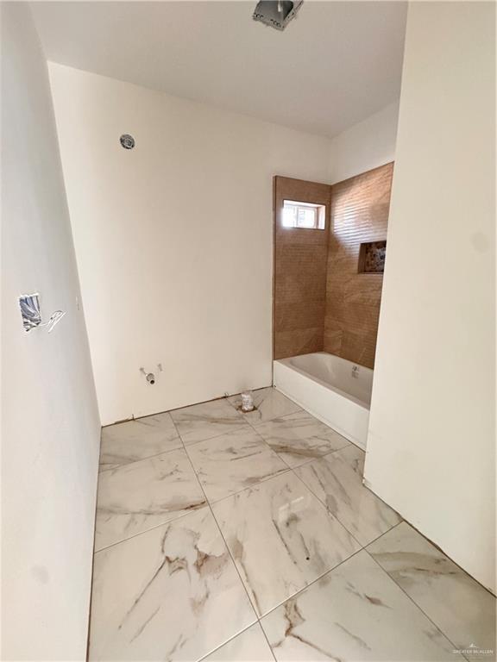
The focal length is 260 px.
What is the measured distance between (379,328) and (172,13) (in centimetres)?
198

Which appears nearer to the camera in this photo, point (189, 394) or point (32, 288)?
point (32, 288)

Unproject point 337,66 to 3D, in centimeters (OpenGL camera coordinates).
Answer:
(59, 176, -172)

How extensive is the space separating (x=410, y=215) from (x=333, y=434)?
63.6 inches

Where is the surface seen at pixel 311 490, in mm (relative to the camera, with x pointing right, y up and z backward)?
(374, -953, -1543)

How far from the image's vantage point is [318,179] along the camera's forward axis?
2686mm

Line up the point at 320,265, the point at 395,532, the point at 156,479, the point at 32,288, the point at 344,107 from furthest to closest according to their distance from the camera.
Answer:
the point at 320,265
the point at 344,107
the point at 156,479
the point at 395,532
the point at 32,288

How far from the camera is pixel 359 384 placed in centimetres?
258

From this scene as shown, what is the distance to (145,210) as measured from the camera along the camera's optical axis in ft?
6.63

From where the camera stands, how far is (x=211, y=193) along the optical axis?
222cm

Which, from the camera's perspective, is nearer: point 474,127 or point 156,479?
point 474,127

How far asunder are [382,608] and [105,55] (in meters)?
3.20

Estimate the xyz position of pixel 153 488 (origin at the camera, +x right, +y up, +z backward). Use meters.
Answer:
(-0.58, -0.96, -1.57)

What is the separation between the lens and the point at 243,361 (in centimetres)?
268

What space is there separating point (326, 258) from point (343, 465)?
6.79 feet

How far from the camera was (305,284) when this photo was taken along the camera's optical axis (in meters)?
2.80

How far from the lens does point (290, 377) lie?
2594mm

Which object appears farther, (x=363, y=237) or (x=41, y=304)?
(x=363, y=237)

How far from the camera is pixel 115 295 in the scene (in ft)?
6.72

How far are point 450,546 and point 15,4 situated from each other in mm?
3014

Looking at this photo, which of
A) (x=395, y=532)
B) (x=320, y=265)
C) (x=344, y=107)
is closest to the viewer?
(x=395, y=532)

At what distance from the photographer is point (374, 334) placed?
96.3 inches

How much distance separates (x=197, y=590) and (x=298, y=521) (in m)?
0.56
